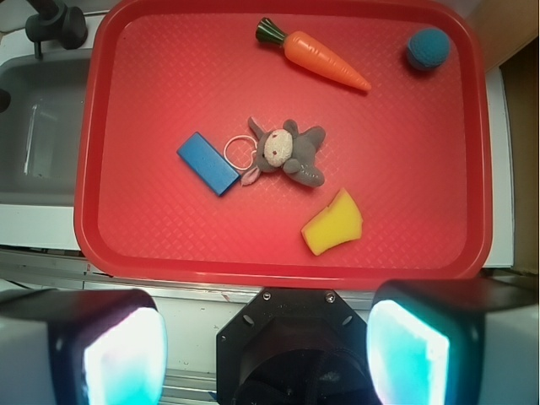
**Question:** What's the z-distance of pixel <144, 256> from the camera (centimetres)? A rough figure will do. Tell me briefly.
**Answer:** The camera is separated from pixel <144, 256> by 29 centimetres.

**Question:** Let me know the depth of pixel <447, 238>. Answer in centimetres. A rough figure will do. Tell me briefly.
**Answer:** The z-distance from the camera to pixel <447, 238> is 28 centimetres.

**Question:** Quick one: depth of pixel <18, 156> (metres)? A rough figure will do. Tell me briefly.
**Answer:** Pixel <18, 156> is at a depth of 0.32 metres.

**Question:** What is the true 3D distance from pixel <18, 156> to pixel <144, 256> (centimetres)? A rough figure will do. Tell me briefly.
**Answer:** Measured in 3D, the distance from pixel <18, 156> to pixel <144, 256> is 21 centimetres.

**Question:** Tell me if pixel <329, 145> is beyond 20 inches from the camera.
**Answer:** no

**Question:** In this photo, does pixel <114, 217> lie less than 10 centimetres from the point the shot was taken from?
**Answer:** no

